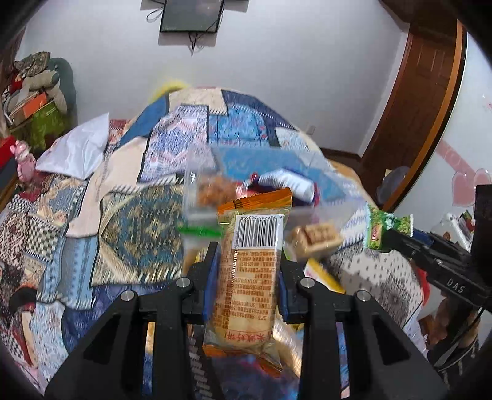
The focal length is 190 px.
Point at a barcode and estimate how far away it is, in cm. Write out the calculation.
Position in the image: (257, 232)
Edge pixels: (235, 231), (282, 231)
Size in pixels = 282 - 235 = 47 px
True size ≈ 2.6 cm
Distance from the camera = focal length * true size / size in pixels = 190 * 2.6 / 47 = 10.5 cm
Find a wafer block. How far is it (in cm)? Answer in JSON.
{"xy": [316, 240], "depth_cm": 22.9}
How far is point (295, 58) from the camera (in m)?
1.170
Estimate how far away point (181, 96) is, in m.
0.563
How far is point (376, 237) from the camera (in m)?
0.151
